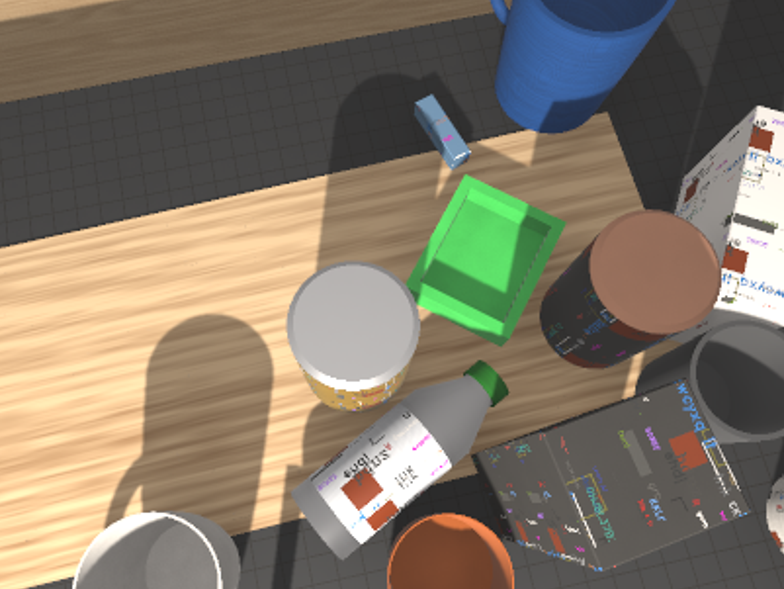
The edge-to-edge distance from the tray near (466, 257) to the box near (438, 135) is 18 mm.
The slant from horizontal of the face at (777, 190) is 0 degrees.
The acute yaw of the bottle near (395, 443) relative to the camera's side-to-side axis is 40 degrees.
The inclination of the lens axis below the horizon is 72 degrees.
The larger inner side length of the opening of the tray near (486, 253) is 81 mm.
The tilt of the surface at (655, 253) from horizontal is 0 degrees.
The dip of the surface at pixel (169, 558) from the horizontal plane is 0 degrees.
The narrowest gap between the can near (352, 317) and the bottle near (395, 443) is 7 mm.
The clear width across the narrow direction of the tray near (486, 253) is 65 mm.
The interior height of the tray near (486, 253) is 17 mm.
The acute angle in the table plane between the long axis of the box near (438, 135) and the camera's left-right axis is 60 degrees.
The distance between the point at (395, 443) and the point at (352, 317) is 89 mm.
